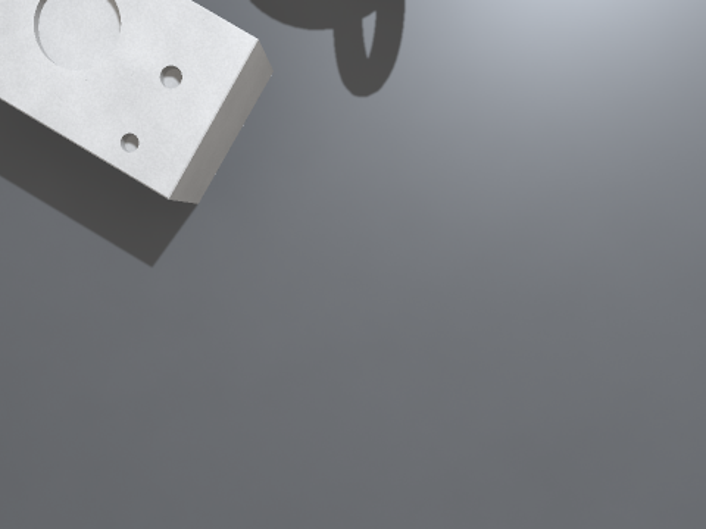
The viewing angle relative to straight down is 4 deg.
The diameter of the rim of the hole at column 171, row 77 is 0.3 in.
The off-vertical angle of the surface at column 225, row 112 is 1 deg.
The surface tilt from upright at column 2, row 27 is 90 deg.
